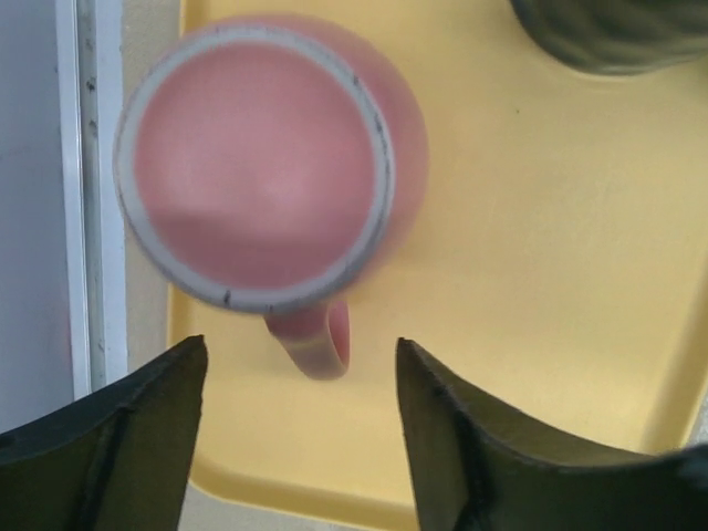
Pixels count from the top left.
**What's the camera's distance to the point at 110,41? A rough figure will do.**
20 cm.

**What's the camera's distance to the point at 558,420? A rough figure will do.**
21 cm.

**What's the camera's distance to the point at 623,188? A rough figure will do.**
19 cm.

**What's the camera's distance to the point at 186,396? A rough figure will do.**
12 cm.

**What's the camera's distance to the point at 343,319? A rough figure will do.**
20 cm.

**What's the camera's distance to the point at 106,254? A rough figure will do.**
23 cm.

